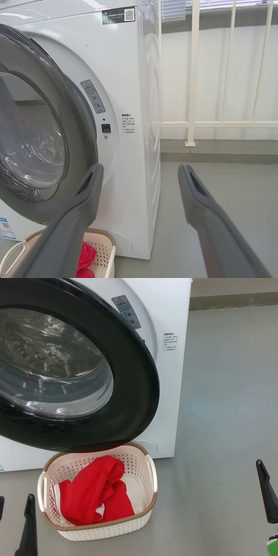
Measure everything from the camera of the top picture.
- Find which of the low kerb at pixel 254,153 and pixel 10,132 lies farther from the camera.
A) the low kerb at pixel 254,153
B) pixel 10,132
- A
- Find which of pixel 116,219 and the white railing at pixel 193,77 lies farther from the camera.
A) the white railing at pixel 193,77
B) pixel 116,219
- A
- Find which of pixel 69,179 and pixel 126,40 lies farther from the camera.
A) pixel 126,40
B) pixel 69,179
- B
